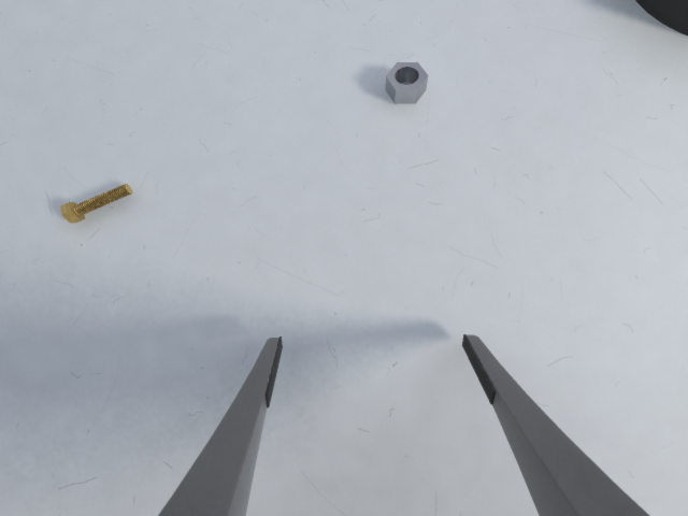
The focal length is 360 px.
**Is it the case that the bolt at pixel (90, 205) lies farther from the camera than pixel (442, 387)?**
Yes

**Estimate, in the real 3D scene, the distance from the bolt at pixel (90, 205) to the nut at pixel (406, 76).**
Around 15.0cm.

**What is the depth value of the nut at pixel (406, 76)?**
16.5cm or so.

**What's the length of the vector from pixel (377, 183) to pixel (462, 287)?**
5.4cm or so.

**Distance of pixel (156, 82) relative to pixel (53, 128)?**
5.5cm or so.

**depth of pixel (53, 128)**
Roughly 17.8cm.

